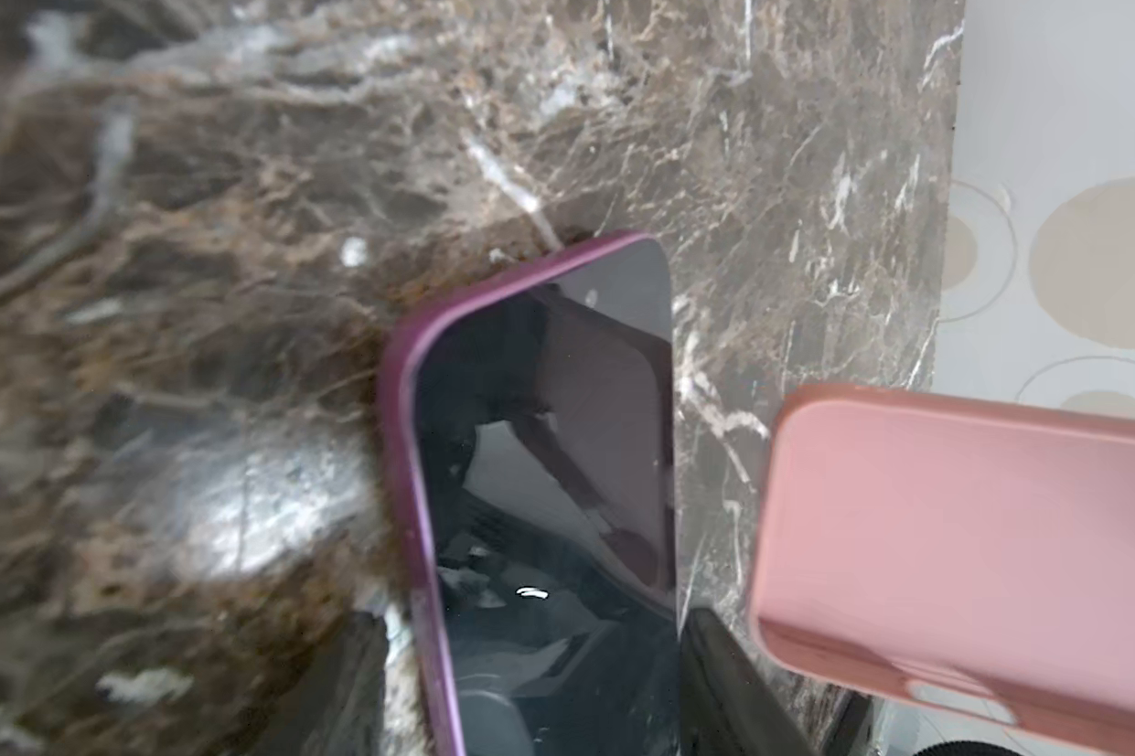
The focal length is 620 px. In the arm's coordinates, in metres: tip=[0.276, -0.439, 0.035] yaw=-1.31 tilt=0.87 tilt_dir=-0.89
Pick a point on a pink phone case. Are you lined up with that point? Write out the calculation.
Pink phone case: pixel (1097, 573)
Going straight down, the gripper lands at: (465, 617)
Offset right in the picture ≈ 0.122 m
Offset up in the picture ≈ -0.015 m, after correcting for the viewing angle (in raw pixels, the point is above the landing spot)
Picture right, in the arm's axes = (cos(yaw), sin(yaw)) = (cos(-1.31), sin(-1.31)) = (0.258, -0.966)
Picture up, in the arm's axes = (-sin(yaw), cos(yaw)) = (0.966, 0.258)
Move = offset right · picture right + offset up · picture up = 0.122 · (0.258, -0.966) + (-0.015) · (0.966, 0.258) = (0.017, -0.122) m
Target = tip + move = (0.276, -0.439) + (0.017, -0.122) = (0.293, -0.561) m
Length of the move = √(0.017² + (-0.122)²) = 0.123 m
Lined up (within 0.02 m)? 0.123 ≥ 0.02, so no
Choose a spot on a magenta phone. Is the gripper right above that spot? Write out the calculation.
Magenta phone: pixel (530, 367)
Going straight down, the gripper lands at: (465, 617)
Offset right in the picture ≈ 0.013 m
Offset up in the picture ≈ 0.038 m
Picture right, in the arm's axes = (cos(yaw), sin(yaw)) = (cos(-1.31), sin(-1.31)) = (0.258, -0.966)
Picture up, in the arm's axes = (-sin(yaw), cos(yaw)) = (0.966, 0.258)
Move = offset right · picture right + offset up · picture up = 0.013 · (0.258, -0.966) + 0.038 · (0.966, 0.258) = (0.040, -0.003) m
Target = tip + move = (0.276, -0.439) + (0.040, -0.003) = (0.316, -0.442) m
Length of the move = √(0.040² + (-0.003)²) = 0.040 m
Lined up (within 0.02 m)? 0.040 ≥ 0.02, so no
